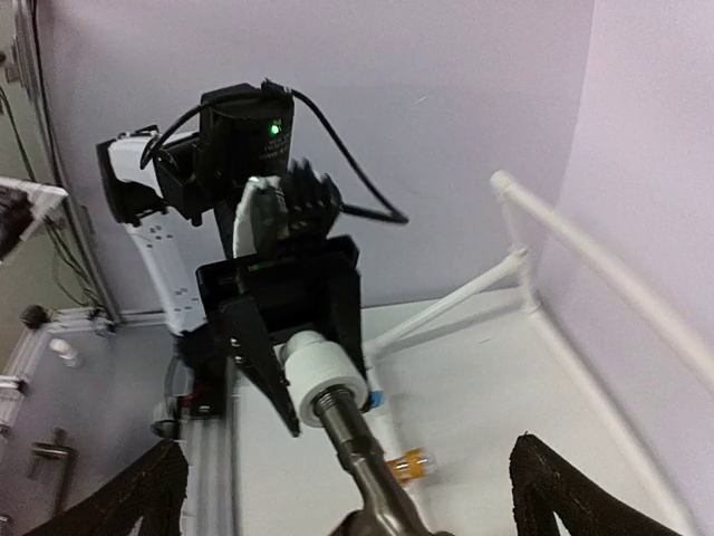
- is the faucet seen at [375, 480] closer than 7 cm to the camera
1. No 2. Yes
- 1. No
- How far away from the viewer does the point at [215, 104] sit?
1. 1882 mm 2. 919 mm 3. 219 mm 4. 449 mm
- 3. 219 mm
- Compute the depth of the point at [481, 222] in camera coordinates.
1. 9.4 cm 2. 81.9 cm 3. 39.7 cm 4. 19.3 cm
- 2. 81.9 cm
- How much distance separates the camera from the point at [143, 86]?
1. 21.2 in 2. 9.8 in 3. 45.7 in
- 1. 21.2 in
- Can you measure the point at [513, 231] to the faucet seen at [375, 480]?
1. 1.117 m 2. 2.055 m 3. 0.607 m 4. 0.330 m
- 3. 0.607 m
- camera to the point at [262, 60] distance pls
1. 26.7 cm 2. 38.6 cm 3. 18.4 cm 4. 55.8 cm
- 4. 55.8 cm
